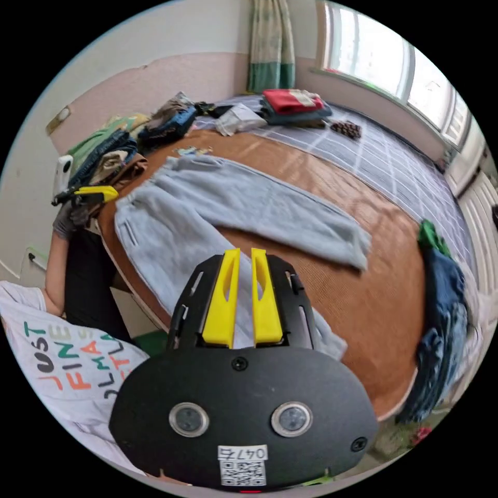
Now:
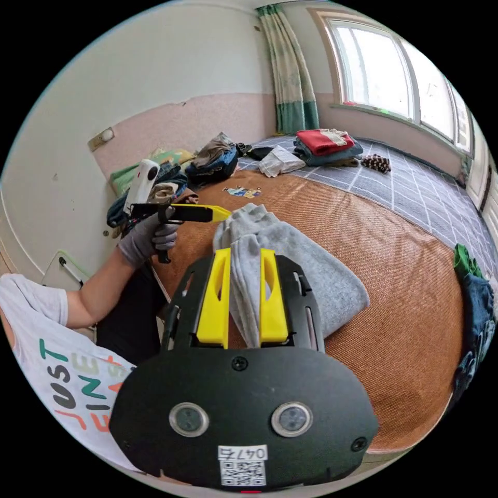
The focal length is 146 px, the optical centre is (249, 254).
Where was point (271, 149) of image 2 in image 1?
[231, 106]
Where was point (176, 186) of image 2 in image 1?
[124, 153]
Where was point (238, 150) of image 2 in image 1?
[198, 109]
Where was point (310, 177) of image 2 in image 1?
[269, 136]
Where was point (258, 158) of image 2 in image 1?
[216, 117]
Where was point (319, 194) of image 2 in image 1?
[274, 152]
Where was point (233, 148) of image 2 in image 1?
[190, 107]
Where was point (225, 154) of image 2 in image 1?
[179, 114]
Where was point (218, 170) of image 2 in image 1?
[171, 131]
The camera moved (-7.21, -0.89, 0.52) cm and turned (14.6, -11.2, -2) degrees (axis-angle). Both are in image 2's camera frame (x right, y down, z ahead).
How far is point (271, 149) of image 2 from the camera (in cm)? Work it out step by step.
Same point in image 1: (231, 106)
Lens distortion: too large to triangulate
Depth ≈ 85.9 cm
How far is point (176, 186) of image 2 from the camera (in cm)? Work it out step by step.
Same point in image 1: (124, 153)
Lens distortion: too large to triangulate
Depth ≈ 48.5 cm
